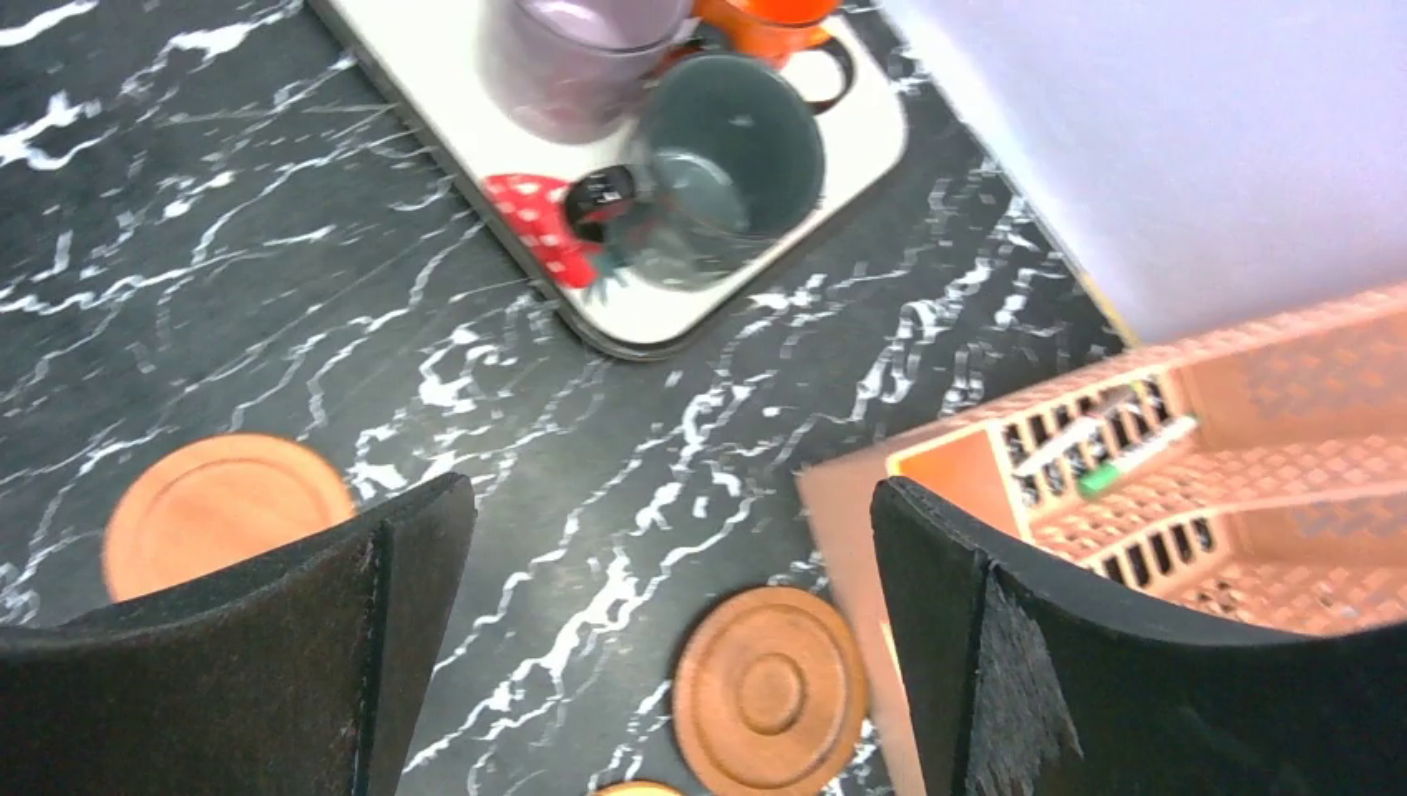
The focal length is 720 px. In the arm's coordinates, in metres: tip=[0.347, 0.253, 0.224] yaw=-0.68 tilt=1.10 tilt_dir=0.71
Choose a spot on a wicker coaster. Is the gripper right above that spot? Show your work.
Wicker coaster: pixel (769, 679)
Spot straight below the gripper: (533, 524)
Error right in the picture: about 0.123 m
Error up in the picture: about -0.078 m
Picture right, in the arm's axes = (cos(yaw), sin(yaw)) = (cos(-0.68), sin(-0.68)) = (0.778, -0.629)
Picture up, in the arm's axes = (-sin(yaw), cos(yaw)) = (0.629, 0.778)
Move = error right * picture right + error up * picture up = 0.123 * (0.778, -0.629) + (-0.078) * (0.629, 0.778) = (0.047, -0.138) m
Target = tip + move = (0.347, 0.253) + (0.047, -0.138) = (0.394, 0.115) m
Distance to move = sqrt(0.047^2 + (-0.138)^2) = 0.146 m
Lined up (within 0.02 m)? 0.146 >= 0.02, so no
